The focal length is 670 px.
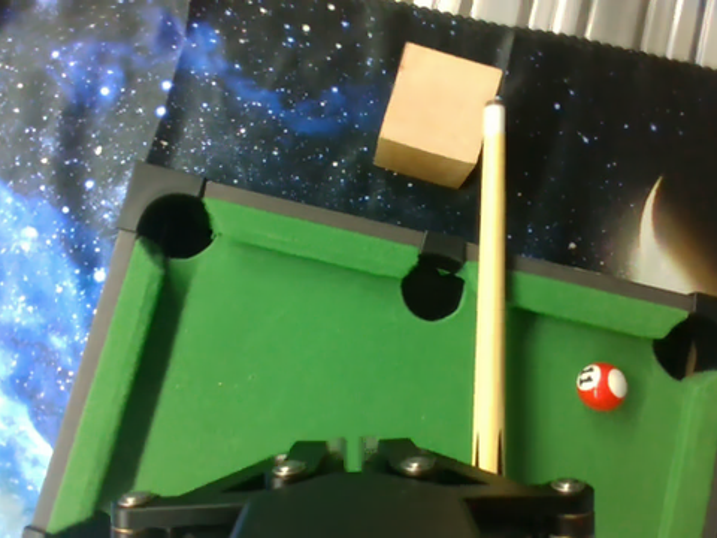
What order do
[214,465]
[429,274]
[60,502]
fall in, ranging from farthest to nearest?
[429,274], [214,465], [60,502]

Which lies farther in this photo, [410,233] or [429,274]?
[429,274]

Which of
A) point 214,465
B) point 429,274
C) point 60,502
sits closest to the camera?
point 60,502

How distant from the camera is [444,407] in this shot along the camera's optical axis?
1.208ft

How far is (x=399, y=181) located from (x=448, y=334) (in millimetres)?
116

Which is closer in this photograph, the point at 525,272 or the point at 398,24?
the point at 525,272

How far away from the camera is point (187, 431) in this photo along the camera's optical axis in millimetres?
363

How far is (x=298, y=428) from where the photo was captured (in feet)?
1.197

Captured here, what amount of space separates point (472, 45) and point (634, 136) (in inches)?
4.82

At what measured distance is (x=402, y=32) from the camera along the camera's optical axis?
0.448m

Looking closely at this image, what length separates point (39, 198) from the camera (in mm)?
429

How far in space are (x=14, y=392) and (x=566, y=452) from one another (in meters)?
0.326

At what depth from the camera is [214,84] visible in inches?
17.36

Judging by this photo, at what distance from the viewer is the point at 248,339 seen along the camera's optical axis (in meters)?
0.370

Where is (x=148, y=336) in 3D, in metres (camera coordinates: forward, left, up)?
(0.367, 0.113, -0.037)

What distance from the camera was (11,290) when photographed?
1.384 ft

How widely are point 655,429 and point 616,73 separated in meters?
0.232

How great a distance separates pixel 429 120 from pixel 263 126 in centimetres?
11.7

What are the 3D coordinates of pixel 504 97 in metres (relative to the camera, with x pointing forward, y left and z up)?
(0.444, -0.096, 0.113)

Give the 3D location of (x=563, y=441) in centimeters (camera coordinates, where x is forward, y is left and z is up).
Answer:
(36.7, -11.2, -9.4)

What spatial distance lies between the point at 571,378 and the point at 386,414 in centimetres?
10.4

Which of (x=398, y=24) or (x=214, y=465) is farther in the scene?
(x=398, y=24)

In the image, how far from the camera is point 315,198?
1.426 ft
